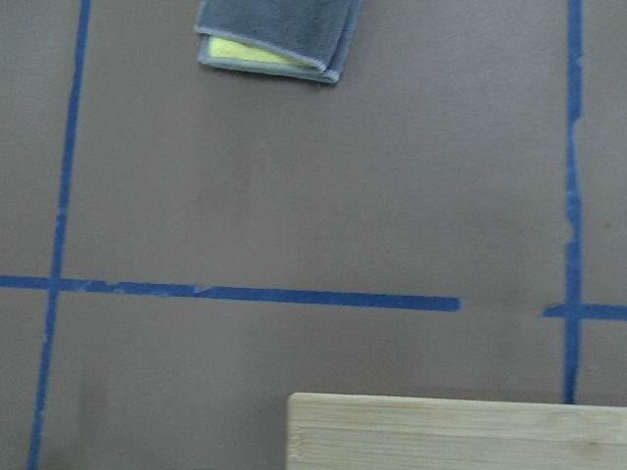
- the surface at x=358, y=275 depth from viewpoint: 33 centimeters.
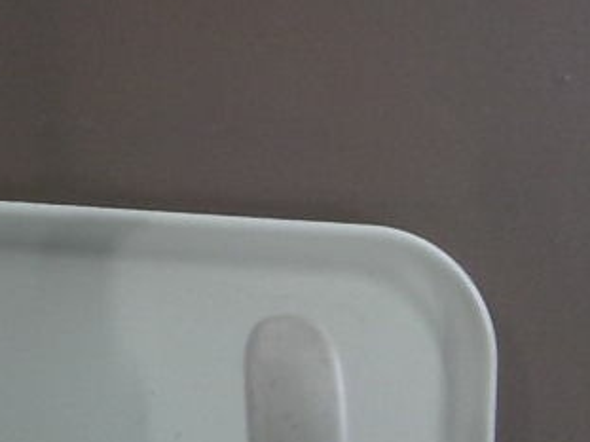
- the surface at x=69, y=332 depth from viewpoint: 22 centimeters.
